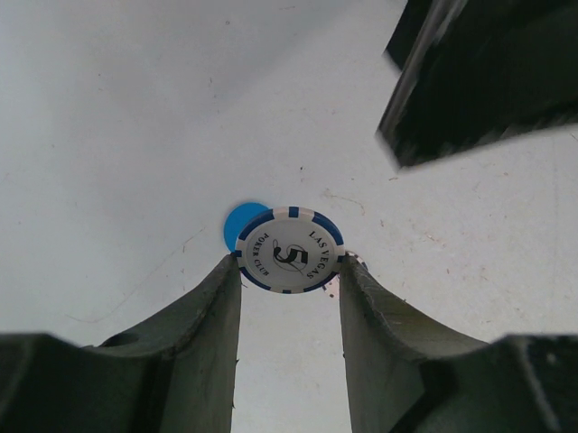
Camera-to-blue-striped white poker chip located at (290, 245) range?
13.9 cm
Can you measure the spot at (265, 343) to the blue-striped white poker chip located at (290, 245)?
21.2 cm
Distance from the spot at (276, 107) to the spot at (33, 408)?
32.8 cm
For the log: distance between the spot at (88, 17) and the spot at (294, 141)?
26.0 cm
Checking: how far is the spot at (276, 107) from my camera right now?
34.2 cm
distance camera the spot at (446, 332)
7.5 cm
How much distance lies between the spot at (446, 332) and the spot at (288, 30), point to point?
33.1 cm
Is the separation between the spot at (33, 408) and the camera under 2 cm? Reply YES or NO.
NO
